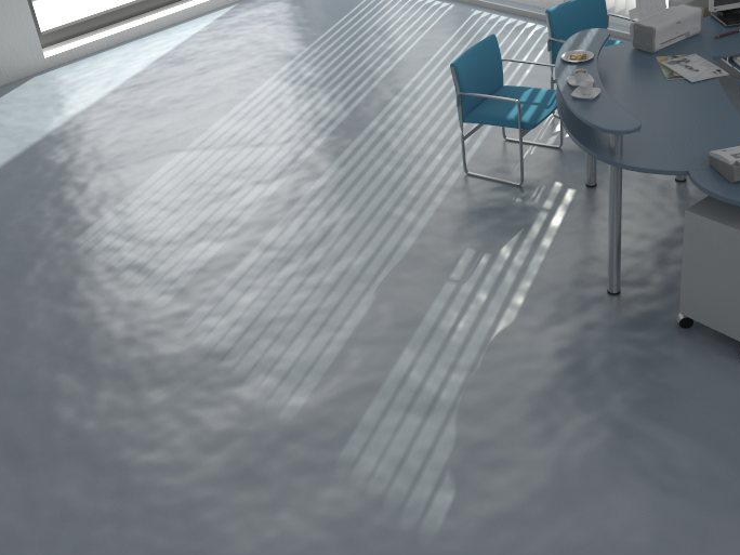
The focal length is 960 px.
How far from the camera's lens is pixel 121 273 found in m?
5.34

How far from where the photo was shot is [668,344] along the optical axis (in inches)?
170

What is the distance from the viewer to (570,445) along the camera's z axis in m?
3.88

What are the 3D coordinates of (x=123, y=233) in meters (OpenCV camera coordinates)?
(-1.49, -0.27, 5.72)

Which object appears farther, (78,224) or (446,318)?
(78,224)

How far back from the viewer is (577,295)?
4.68 metres

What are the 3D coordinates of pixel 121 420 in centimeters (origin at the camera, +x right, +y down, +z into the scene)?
(-112, 64, 430)

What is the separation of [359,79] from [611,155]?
340 centimetres

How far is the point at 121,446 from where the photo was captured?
4.16 meters

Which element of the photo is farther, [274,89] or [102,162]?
[274,89]

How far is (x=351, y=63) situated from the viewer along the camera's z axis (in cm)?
758

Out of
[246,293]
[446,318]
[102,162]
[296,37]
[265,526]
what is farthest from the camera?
[296,37]

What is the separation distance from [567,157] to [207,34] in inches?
163

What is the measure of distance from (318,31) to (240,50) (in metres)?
0.71

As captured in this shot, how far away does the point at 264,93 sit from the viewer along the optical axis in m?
7.27

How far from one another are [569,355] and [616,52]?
1.82m

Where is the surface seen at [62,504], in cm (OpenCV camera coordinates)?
(-125, 92, 391)

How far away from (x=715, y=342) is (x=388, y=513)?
1.67m

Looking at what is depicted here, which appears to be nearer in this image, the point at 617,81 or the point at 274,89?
the point at 617,81

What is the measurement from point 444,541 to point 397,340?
1.21 metres

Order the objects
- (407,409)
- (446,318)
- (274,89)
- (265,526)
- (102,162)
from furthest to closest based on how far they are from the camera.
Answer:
(274,89), (102,162), (446,318), (407,409), (265,526)

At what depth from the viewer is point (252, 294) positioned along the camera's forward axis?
5009 mm

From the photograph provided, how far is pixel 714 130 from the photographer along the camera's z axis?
4.30 meters
